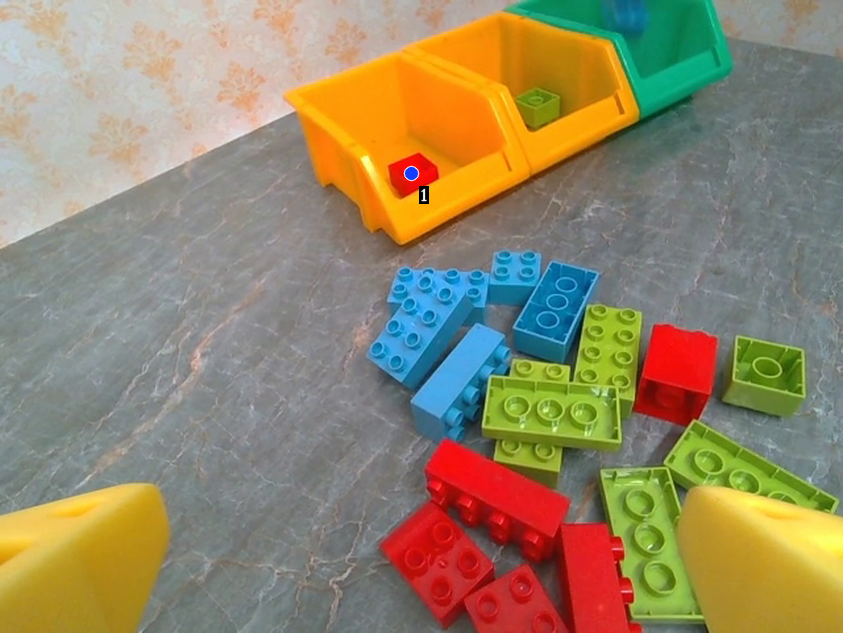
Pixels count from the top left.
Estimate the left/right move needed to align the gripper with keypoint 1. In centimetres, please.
1.0 cm to the left.
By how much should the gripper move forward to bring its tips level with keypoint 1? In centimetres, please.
36.5 cm.
